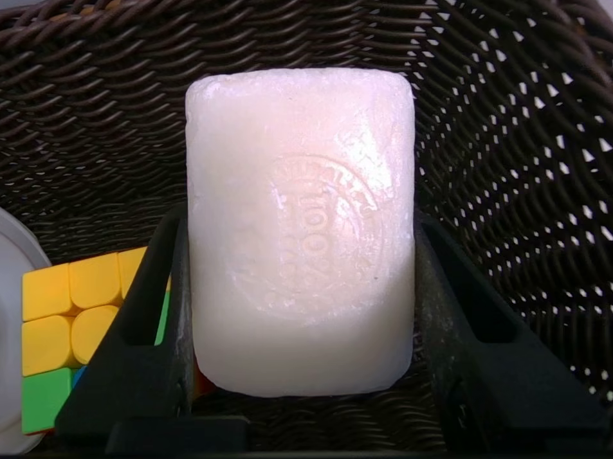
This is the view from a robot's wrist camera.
Query: Which is farther from the spot the photo was taken from, the white soap block located at (298, 231) or the puzzle cube located at (66, 319)?
Result: puzzle cube
Query: How wide must the gripper open to fit around the white soap block located at (298, 231)? Give it in millimetres. Just the number.
Result: 61
Query: In the real world, how long is the white soap block located at (298, 231)? Give it in millimetres. Just the number.
Result: 87
